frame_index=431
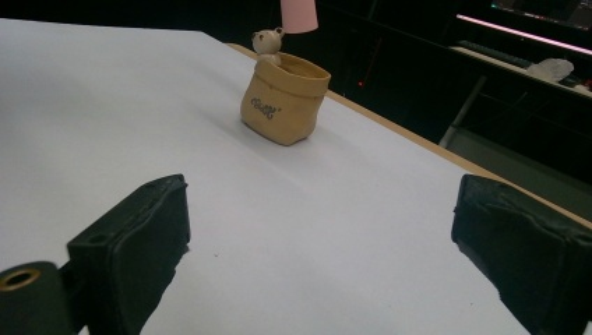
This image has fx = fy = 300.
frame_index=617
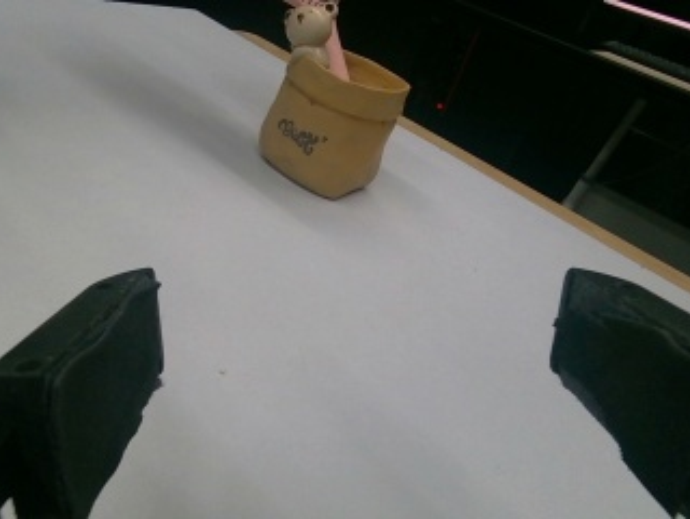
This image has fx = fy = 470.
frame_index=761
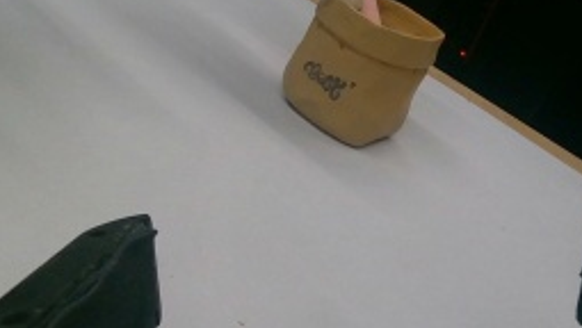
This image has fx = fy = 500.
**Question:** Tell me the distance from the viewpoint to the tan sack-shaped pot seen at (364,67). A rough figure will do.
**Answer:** Approximately 0.29 m.

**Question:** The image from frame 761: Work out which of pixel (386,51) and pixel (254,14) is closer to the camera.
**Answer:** Pixel (386,51), it seems.

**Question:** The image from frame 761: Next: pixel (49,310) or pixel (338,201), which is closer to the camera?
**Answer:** Pixel (49,310) sits closer.

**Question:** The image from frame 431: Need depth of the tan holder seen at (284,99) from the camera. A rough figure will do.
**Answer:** 0.30 m.

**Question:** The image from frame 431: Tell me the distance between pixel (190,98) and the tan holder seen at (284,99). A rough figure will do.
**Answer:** About 0.13 m apart.

